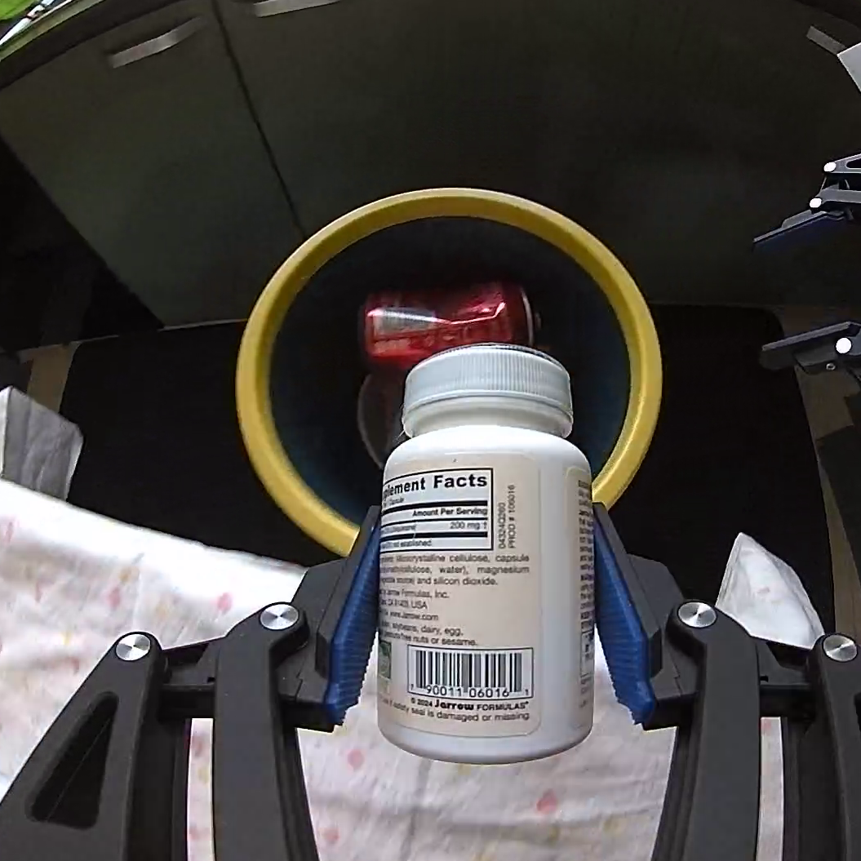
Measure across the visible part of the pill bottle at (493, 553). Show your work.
Actual span ≈ 4.2 cm
Edges: (380, 553), (592, 553)
Span in pixels = 592 - 380 = 212 px
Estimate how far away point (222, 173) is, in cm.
56.6
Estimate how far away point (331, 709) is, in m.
0.06
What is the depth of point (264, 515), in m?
0.82
